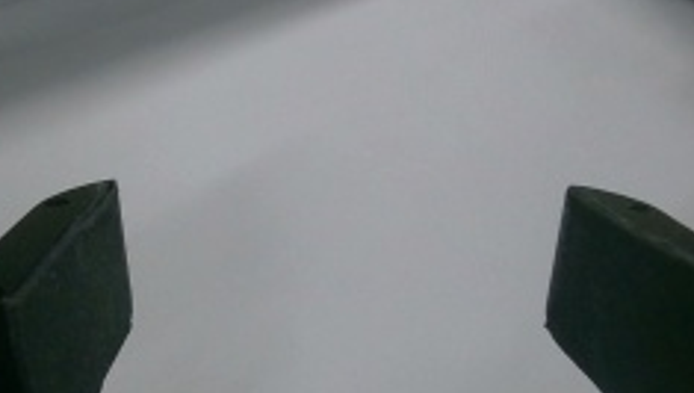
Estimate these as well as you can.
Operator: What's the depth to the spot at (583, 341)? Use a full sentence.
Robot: From the lens, the spot at (583, 341) is about 10.3 centimeters away.
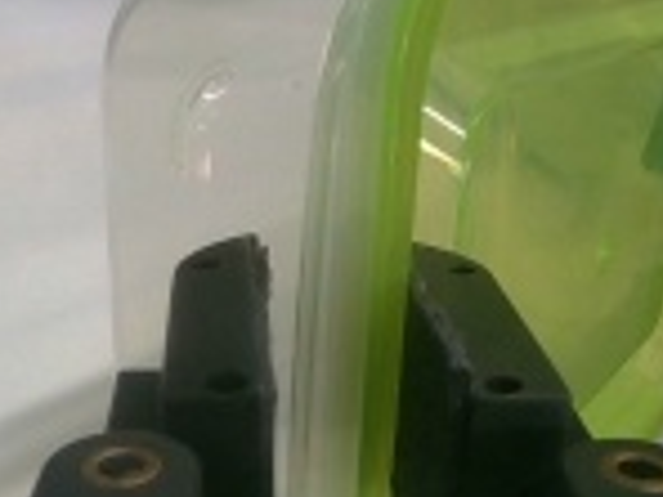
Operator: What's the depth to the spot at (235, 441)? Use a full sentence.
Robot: From the lens, the spot at (235, 441) is about 8.1 centimeters away.
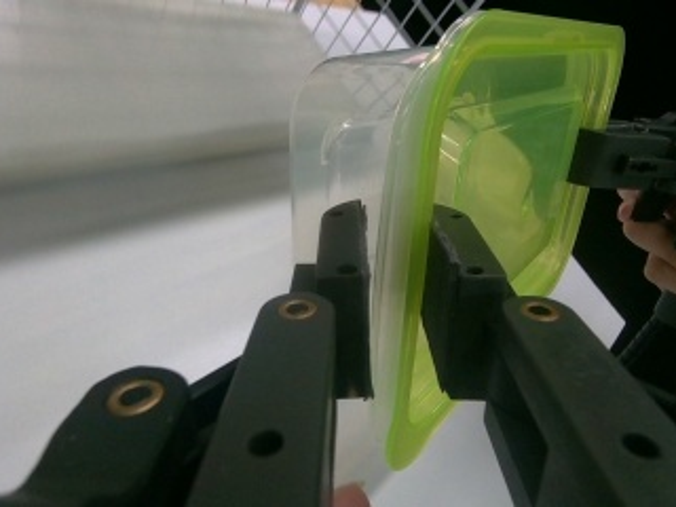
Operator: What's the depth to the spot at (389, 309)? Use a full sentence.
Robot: From the lens, the spot at (389, 309) is about 10.4 centimeters away.
